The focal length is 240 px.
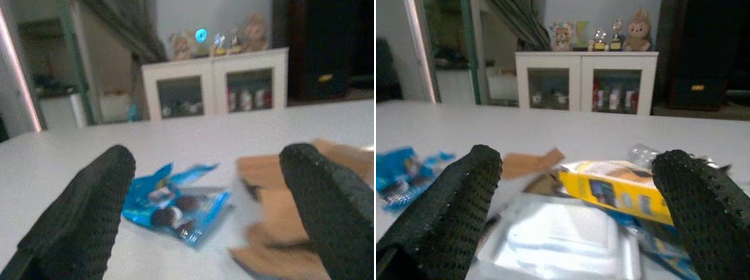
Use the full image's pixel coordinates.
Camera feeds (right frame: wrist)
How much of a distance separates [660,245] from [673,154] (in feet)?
0.507

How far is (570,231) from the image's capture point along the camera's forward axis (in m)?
0.232

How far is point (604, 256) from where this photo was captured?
8.14 inches

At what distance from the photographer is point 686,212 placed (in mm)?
79

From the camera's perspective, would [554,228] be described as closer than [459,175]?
No

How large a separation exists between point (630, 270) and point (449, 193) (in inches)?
7.13

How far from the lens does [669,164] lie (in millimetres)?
90

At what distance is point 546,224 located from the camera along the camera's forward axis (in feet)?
0.793

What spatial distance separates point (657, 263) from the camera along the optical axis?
0.766 feet

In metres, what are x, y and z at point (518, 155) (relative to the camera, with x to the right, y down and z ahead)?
(-0.084, 0.032, 0.452)

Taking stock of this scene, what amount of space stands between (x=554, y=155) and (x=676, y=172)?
28.7 cm

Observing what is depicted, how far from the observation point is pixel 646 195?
0.628ft

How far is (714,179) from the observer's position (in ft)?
0.230

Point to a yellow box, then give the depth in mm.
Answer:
(615,186), 225 mm

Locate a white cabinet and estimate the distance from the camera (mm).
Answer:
(584, 81), 1210 mm

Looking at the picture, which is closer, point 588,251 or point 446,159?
point 588,251

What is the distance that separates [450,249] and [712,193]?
0.240 ft

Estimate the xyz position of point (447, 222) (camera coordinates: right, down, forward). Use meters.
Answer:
(-0.029, 0.022, 0.061)

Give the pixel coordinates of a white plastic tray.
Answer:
[563, 241]

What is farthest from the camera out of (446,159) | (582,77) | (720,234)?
(582,77)
